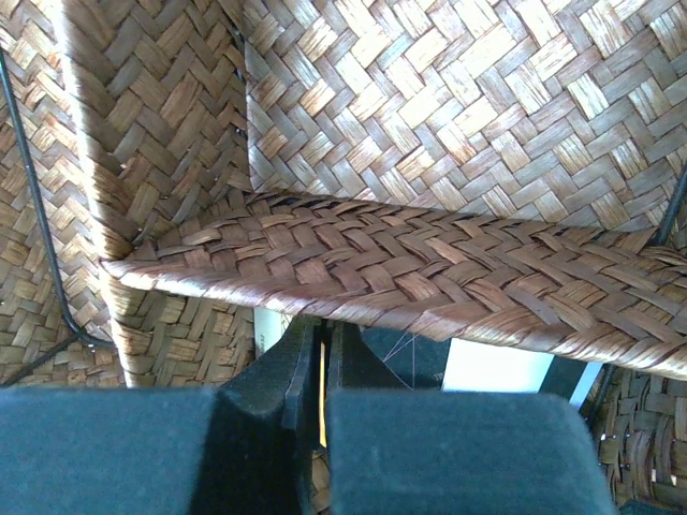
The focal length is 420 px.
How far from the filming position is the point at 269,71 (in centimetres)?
15.0

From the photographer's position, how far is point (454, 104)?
0.139 meters

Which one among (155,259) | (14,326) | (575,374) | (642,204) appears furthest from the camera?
(14,326)

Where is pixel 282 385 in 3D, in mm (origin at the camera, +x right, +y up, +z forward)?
(-12, -23, 78)

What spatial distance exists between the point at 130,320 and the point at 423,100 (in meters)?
0.114

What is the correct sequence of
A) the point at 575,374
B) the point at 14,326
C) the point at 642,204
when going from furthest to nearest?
the point at 14,326, the point at 575,374, the point at 642,204

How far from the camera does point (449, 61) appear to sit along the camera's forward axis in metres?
0.134

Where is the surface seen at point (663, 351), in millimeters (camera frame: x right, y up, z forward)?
(65, -18, 86)

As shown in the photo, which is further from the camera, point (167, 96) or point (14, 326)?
point (14, 326)

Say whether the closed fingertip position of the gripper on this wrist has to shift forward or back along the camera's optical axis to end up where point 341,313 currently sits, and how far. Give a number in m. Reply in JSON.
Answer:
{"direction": "back", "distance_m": 0.053}

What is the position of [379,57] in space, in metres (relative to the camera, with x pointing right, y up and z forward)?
(0.011, 0.068, 0.139)

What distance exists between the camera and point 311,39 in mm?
142

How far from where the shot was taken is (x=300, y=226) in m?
0.134

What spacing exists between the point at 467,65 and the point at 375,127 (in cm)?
3.5

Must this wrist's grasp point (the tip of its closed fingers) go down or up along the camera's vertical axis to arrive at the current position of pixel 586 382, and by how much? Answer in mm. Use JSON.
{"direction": "down", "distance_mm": 27}

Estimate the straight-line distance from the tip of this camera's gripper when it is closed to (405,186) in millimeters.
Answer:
55

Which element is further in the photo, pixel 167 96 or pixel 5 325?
pixel 5 325

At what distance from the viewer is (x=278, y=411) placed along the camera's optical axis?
0.065 m

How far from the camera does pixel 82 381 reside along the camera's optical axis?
19.5cm

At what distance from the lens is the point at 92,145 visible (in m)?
0.095

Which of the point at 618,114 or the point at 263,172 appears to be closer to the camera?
the point at 618,114

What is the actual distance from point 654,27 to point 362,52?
0.084m

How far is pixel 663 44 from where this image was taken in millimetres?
118

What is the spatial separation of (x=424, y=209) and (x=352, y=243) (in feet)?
0.135

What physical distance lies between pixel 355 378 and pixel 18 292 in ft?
0.579

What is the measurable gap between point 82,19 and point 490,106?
11.4 cm

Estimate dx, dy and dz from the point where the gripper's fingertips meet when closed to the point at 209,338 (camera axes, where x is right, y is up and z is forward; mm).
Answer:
(-44, -9, 6)
